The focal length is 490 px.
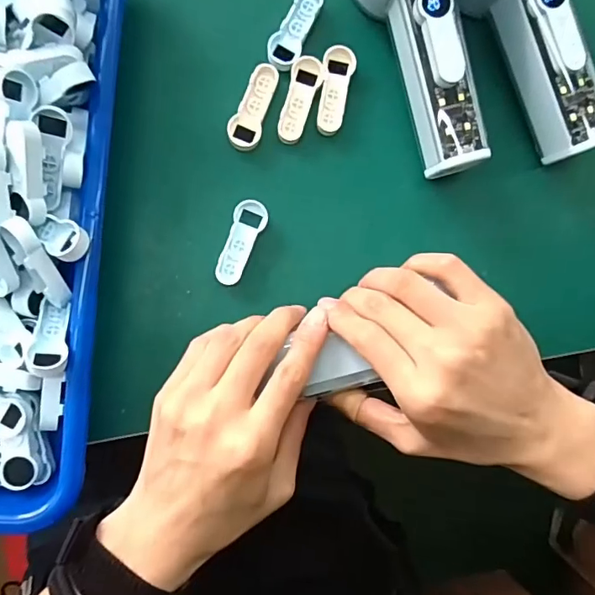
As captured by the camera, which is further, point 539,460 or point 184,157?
point 184,157

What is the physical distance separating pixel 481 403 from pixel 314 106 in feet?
0.63

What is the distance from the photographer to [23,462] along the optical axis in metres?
0.25

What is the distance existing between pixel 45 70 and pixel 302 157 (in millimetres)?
140

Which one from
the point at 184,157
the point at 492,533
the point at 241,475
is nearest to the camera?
the point at 241,475

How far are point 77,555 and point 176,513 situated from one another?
49 mm

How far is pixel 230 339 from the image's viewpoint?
0.24m

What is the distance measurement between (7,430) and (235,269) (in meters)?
0.15

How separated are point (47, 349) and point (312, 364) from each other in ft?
0.45

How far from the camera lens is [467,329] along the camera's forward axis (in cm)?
21.9

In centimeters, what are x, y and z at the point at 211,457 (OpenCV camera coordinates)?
(-3.8, 7.0, 21.1)

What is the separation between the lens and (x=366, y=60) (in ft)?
0.98

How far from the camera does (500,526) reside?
3.623 feet

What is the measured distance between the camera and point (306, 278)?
0.30 meters

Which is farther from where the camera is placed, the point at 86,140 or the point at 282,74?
the point at 282,74

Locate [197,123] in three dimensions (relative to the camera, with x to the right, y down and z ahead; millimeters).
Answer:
(-58, -102, 288)

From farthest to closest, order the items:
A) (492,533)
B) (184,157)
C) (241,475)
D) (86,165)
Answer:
1. (492,533)
2. (184,157)
3. (86,165)
4. (241,475)

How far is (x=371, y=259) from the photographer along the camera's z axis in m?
0.30

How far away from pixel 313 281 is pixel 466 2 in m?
0.19

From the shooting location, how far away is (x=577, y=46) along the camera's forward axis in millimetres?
269

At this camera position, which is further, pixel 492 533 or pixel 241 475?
pixel 492 533

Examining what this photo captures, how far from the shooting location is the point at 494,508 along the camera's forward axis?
3.684 ft

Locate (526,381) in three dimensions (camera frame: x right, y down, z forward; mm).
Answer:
(107, 40, 226)
